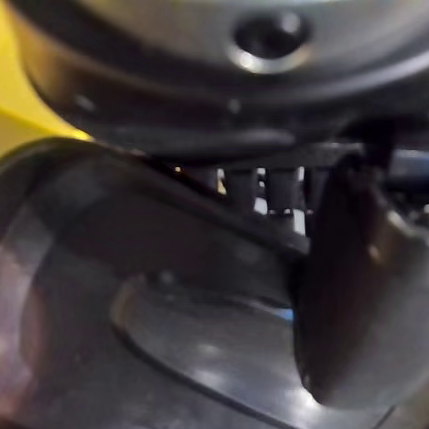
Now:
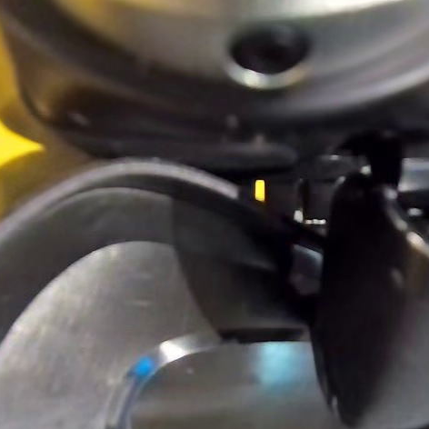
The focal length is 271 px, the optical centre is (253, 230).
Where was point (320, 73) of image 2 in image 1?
moved
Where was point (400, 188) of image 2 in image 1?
moved
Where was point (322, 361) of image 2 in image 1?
on the gripper
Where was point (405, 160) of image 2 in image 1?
moved
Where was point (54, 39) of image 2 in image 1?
on the gripper
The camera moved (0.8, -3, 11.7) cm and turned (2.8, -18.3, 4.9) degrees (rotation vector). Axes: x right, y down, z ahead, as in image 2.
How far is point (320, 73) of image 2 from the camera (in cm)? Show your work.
In image 1: it moved, so can't triangulate
Depth ≈ 4.5 cm
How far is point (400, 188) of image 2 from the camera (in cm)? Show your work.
In image 1: it moved, so can't triangulate
Depth ≈ 5.2 cm
